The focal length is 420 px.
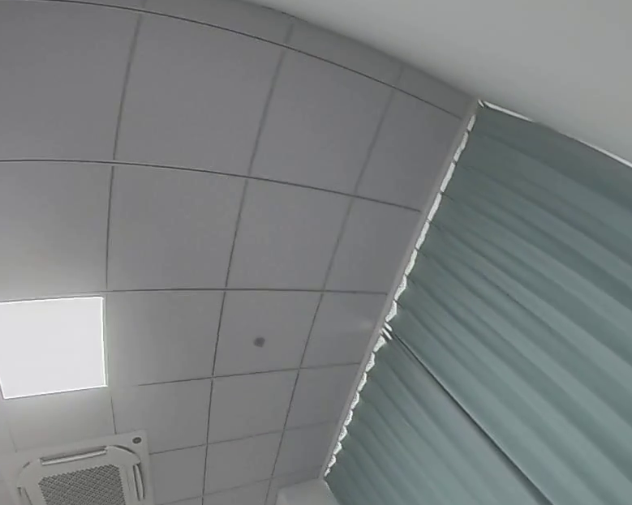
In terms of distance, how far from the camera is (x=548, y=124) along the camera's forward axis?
1.945m

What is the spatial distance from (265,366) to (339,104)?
1.615 m

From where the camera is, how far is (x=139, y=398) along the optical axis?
236.3 cm

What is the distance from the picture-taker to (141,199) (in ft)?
6.397

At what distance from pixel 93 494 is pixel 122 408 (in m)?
0.757

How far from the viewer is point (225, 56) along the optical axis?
1845 millimetres

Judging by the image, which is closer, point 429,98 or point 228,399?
point 429,98

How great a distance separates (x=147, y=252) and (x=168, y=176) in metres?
0.372

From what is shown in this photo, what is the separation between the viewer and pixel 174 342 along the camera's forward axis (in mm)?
2330

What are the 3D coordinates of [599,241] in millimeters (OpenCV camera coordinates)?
(1280, -126, 1703)

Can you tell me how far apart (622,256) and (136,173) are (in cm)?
215.3

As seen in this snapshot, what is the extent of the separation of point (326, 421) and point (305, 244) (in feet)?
5.317

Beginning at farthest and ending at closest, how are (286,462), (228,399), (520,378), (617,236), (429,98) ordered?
(286,462)
(228,399)
(429,98)
(520,378)
(617,236)

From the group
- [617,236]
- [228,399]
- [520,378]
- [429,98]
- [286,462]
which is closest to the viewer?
[617,236]

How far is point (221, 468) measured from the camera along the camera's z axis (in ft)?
9.618

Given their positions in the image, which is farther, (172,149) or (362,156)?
(362,156)

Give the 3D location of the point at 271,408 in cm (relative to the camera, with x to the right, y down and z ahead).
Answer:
(-34.7, 107.4, 288.9)

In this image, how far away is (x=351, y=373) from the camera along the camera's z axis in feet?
10.203

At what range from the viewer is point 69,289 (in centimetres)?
194.5

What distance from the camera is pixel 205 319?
2360 millimetres

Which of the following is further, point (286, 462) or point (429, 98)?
point (286, 462)

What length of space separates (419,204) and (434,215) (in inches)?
4.84

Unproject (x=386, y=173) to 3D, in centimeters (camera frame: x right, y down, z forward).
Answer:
(38.3, -45.6, 244.5)
